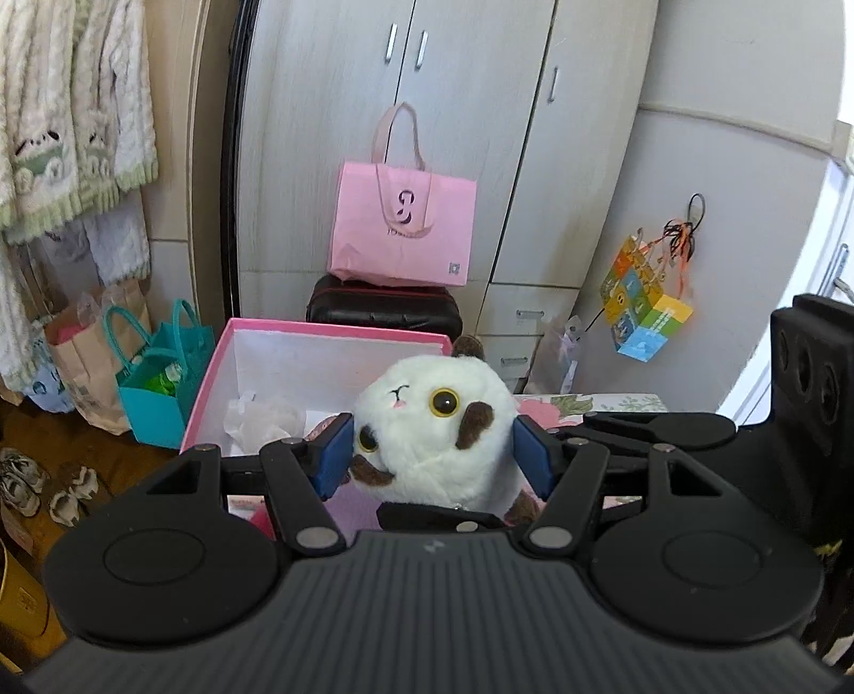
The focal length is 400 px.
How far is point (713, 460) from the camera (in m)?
0.13
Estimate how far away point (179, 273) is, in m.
0.99
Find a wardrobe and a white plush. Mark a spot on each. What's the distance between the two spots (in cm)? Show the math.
Wardrobe: at (523, 95), depth: about 85.9 cm
White plush: at (479, 478), depth: about 13.0 cm
Offset across the image: about 67.7 cm
Depth offset = 85.9 - 13.0 = 72.9 cm
Total distance = sqrt(offset across the image^2 + depth offset^2) = sqrt(67.7^2 + 72.9^2) = 99.5 cm
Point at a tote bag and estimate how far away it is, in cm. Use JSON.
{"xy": [404, 225], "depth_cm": 86.5}
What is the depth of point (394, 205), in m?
0.85
